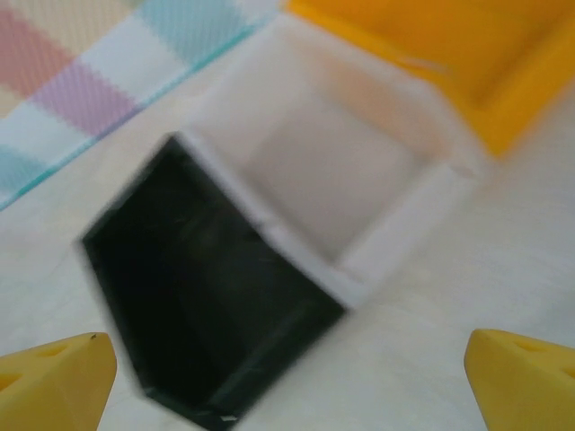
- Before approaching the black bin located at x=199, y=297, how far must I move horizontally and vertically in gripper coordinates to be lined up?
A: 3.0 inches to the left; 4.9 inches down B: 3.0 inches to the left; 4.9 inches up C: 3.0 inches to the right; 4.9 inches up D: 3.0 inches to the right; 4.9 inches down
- A
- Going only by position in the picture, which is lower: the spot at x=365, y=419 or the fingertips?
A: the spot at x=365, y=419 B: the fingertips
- A
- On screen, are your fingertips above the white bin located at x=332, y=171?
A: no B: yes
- A
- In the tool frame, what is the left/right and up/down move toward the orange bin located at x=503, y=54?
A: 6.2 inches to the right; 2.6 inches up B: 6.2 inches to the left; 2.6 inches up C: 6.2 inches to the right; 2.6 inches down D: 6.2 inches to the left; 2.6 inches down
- A
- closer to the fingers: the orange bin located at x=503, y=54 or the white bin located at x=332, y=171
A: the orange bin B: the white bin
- B
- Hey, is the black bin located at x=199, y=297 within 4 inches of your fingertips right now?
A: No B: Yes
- A
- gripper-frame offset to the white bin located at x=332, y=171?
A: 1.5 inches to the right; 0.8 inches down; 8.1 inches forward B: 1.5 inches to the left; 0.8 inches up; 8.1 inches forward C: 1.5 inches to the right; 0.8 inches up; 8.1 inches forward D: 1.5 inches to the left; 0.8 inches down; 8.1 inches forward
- A
